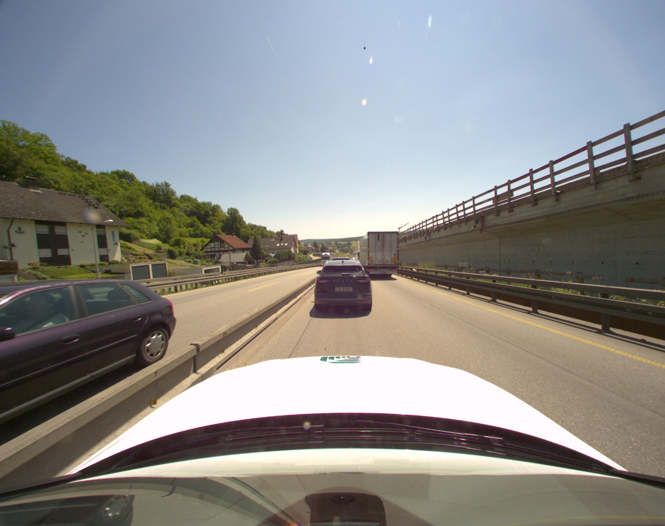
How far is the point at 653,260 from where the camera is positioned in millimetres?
8092

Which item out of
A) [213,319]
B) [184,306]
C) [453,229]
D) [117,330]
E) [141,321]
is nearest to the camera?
[117,330]

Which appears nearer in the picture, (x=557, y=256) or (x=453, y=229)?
(x=557, y=256)

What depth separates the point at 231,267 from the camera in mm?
50729

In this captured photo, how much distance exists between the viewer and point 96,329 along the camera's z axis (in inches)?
119

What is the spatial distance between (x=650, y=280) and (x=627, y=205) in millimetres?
2590

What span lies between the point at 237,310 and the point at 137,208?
255ft

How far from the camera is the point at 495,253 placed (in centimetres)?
1649

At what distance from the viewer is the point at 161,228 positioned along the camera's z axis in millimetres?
66906

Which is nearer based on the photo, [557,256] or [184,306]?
[184,306]

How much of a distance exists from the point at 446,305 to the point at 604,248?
274 inches

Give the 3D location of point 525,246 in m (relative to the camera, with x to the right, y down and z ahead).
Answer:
(10.36, -0.82, 13.66)

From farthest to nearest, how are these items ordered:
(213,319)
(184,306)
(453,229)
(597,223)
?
(453,229), (597,223), (213,319), (184,306)

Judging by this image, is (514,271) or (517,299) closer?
(517,299)

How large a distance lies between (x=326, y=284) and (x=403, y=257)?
125ft

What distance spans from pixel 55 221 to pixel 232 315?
38287mm

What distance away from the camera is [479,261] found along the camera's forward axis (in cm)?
1848

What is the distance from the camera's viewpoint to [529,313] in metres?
7.07

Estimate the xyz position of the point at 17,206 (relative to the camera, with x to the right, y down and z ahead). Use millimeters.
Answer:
(-36029, -6091, 28081)

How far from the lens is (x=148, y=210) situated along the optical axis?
71203 mm

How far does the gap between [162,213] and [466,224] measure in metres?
82.2

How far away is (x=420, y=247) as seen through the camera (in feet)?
105

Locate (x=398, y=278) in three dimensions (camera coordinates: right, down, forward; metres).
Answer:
(5.45, 1.44, 22.11)
